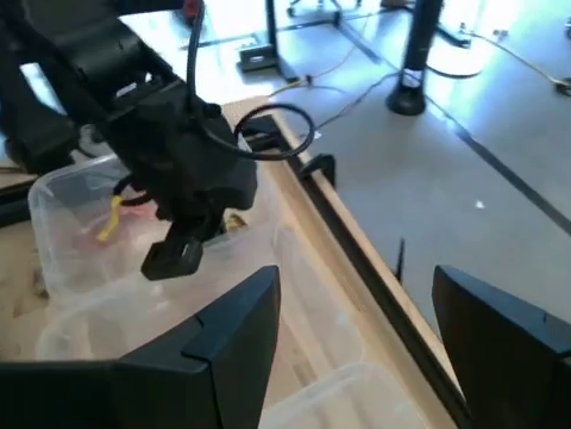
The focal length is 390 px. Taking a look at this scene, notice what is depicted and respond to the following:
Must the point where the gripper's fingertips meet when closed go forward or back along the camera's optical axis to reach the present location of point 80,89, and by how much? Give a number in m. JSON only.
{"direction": "forward", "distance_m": 0.208}

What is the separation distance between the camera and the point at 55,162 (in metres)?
0.600

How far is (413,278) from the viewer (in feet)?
4.960

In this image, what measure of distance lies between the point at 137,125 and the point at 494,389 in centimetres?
31.3

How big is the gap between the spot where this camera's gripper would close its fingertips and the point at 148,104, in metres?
0.261

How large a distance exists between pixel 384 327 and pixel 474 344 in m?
0.450

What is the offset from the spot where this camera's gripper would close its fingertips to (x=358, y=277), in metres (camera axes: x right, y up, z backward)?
(0.085, -0.072, -0.448)

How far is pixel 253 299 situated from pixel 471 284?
0.051m

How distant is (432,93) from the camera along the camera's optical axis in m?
2.362

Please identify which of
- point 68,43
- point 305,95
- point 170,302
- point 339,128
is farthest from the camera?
point 305,95

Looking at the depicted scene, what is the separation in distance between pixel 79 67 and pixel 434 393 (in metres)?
0.484

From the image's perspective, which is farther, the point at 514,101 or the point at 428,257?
the point at 514,101

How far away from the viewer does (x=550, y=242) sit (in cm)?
158.1

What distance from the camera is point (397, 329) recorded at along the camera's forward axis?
0.494 meters

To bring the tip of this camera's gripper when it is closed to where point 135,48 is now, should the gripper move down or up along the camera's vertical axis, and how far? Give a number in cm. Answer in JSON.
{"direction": "up", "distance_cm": 15.6}

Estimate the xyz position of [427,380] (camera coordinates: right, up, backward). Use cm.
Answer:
(17.3, -20.2, -45.3)

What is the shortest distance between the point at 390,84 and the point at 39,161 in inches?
89.28

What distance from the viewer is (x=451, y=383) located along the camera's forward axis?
43.9 centimetres

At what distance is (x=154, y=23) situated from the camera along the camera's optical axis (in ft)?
10.008

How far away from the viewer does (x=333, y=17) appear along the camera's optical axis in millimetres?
3103

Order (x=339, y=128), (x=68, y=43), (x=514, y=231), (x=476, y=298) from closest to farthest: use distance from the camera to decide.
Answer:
(x=476, y=298) < (x=68, y=43) < (x=514, y=231) < (x=339, y=128)

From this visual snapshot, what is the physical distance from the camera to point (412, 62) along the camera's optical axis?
2.084m

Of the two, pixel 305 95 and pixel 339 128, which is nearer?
pixel 339 128

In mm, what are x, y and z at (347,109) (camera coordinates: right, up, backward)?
(377, 627, -2282)

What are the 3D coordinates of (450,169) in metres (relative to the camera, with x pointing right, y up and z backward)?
(0.848, 0.229, -1.909)

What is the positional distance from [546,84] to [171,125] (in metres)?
2.893

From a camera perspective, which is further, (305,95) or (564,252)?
(305,95)
